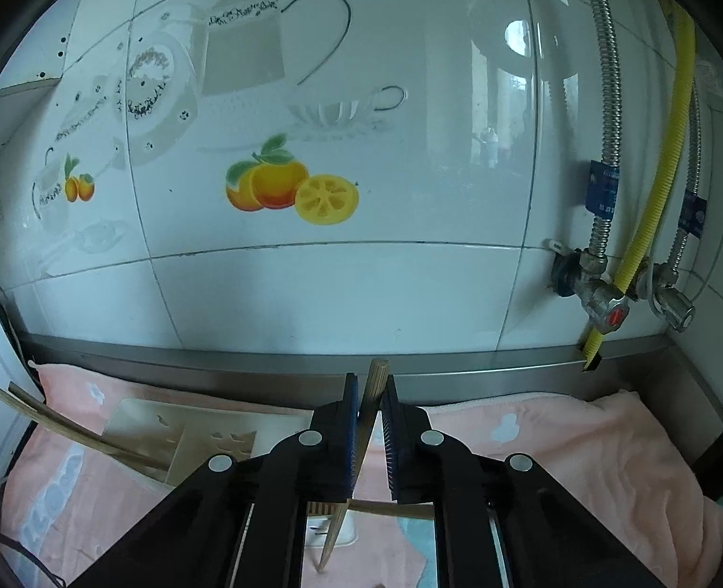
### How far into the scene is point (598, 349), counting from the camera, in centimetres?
24.4 cm

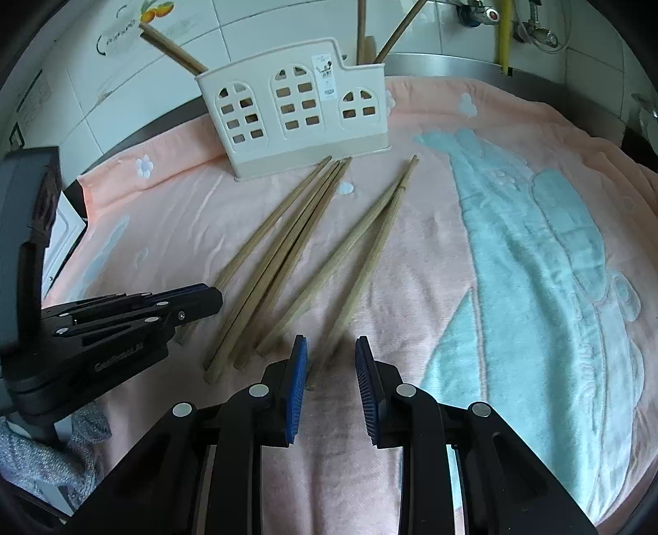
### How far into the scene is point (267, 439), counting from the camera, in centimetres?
6.5 cm

